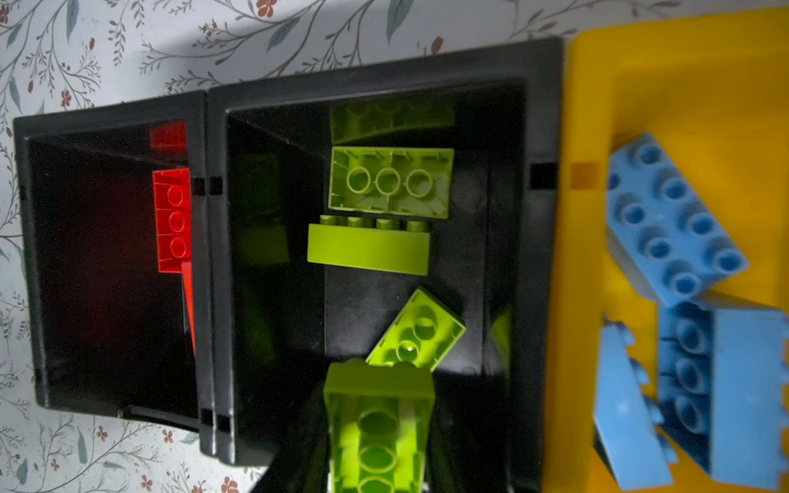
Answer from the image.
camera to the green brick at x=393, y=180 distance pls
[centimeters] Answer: 14.4 cm
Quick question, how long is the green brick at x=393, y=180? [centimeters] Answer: 6.3 cm
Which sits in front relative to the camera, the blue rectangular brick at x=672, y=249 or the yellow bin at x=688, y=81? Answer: the yellow bin
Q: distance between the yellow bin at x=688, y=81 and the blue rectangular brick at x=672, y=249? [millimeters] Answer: 66 mm
